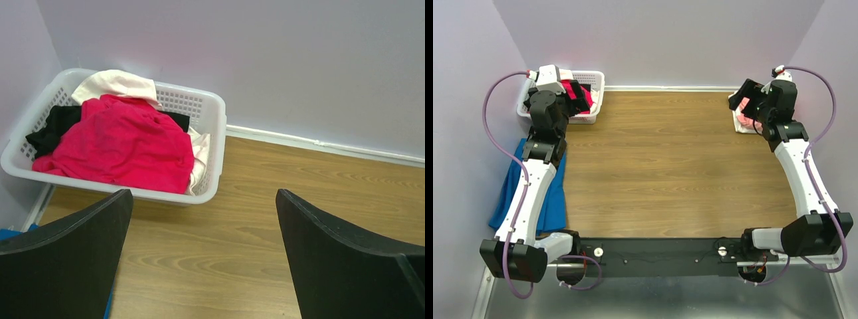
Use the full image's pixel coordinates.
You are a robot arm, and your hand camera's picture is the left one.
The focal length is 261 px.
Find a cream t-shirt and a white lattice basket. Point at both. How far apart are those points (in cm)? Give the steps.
Cream t-shirt: at (116, 82), depth ≈ 54.1 cm
White lattice basket: at (209, 113), depth ≈ 57.2 cm
Gap in the image plane ≈ 20.3 cm
Depth gap = 57.2 - 54.1 = 3.1 cm
Straight-line distance = √(gap in the image plane² + depth gap²) = √(20.3² + 3.1²) = 20.5 cm
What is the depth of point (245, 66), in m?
0.524
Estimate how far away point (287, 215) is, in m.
0.131
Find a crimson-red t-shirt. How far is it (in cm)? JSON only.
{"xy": [119, 142], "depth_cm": 43.0}
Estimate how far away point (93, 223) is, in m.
0.103
